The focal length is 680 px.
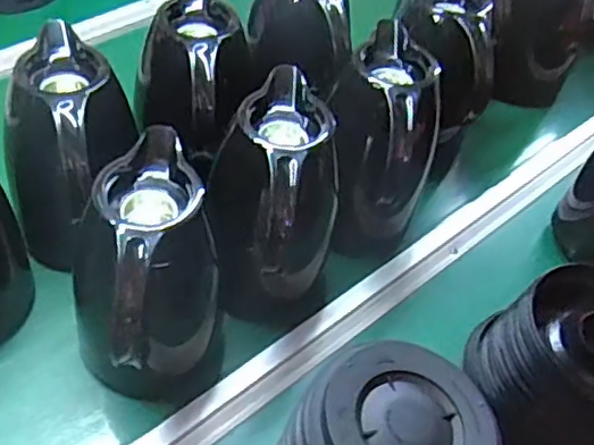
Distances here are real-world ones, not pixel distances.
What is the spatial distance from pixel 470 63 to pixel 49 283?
0.465 m

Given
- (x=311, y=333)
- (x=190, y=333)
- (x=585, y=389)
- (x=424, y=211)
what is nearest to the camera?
(x=585, y=389)

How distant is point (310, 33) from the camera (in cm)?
70.9

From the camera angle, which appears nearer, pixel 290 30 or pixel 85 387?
pixel 85 387

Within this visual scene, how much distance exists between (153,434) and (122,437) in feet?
0.087

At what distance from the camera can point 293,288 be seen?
24.80 inches

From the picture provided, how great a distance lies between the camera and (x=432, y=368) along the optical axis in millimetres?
460

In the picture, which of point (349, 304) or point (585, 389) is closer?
point (585, 389)

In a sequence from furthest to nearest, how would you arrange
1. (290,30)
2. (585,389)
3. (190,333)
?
(290,30), (190,333), (585,389)

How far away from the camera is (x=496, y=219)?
767mm

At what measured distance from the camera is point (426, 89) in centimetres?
63.1

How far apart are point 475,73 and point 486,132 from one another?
9.29 inches

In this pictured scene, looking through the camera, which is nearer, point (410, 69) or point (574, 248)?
point (410, 69)

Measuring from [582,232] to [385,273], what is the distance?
0.217 metres

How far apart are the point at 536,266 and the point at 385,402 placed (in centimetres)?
37.8

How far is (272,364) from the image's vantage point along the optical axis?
2.025 feet

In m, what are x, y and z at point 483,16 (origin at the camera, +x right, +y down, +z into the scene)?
(0.188, -0.210, 0.722)

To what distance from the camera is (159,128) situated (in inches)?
20.43

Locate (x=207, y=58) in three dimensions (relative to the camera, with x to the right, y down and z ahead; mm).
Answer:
(-80, -145, 602)

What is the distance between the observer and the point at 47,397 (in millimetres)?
579

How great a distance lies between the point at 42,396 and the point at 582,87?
98.0 cm

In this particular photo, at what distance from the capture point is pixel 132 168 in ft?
1.687

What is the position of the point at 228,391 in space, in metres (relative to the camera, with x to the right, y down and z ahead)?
(-0.061, 0.149, 0.598)
